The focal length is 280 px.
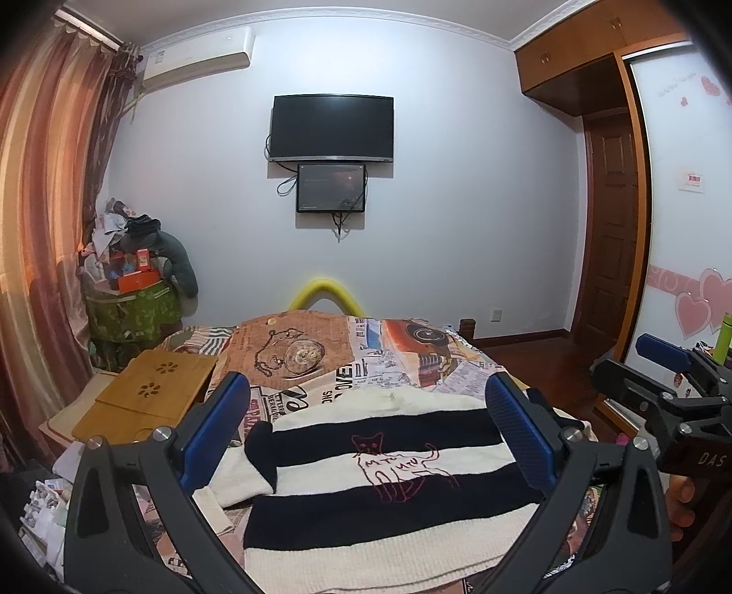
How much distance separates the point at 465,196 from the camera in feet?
5.558

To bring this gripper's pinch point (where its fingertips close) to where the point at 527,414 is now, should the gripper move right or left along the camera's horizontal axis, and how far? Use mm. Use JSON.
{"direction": "right", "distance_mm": 55}

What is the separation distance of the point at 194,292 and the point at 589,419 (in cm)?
250.1

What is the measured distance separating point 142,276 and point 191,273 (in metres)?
0.361

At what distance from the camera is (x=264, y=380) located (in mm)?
706

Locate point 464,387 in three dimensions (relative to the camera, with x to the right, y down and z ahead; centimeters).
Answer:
(22.0, 20.6, 58.1)

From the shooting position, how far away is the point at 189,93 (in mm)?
1236

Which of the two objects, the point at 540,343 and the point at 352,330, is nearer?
the point at 352,330

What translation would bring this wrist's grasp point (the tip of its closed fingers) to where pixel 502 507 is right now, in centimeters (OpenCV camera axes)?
(16.8, 22.9, 11.2)

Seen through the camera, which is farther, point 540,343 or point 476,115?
point 540,343

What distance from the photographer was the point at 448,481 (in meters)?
0.306

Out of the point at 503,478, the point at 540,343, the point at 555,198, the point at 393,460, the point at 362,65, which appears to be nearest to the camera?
the point at 503,478

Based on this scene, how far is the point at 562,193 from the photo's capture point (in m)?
1.787

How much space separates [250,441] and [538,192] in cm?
227.5

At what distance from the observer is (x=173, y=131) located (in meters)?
1.295

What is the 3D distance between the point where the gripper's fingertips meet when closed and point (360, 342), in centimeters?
80.2

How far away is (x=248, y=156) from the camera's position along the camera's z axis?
1.446 metres

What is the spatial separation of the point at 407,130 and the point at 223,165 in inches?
45.67

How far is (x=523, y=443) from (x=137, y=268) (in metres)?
1.754

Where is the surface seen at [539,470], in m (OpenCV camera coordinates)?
(0.054, 0.055, 0.062)

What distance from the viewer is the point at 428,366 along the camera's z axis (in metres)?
0.669

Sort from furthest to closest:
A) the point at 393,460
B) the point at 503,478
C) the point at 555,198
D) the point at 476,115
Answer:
1. the point at 555,198
2. the point at 476,115
3. the point at 393,460
4. the point at 503,478

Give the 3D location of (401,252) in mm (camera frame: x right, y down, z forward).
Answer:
(218, -268, 1737)

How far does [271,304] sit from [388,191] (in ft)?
3.317

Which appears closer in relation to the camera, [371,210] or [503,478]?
[503,478]

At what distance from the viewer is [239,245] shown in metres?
1.583

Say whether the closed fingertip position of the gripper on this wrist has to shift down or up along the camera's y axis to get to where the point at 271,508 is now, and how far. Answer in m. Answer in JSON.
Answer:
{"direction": "down", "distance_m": 0.238}
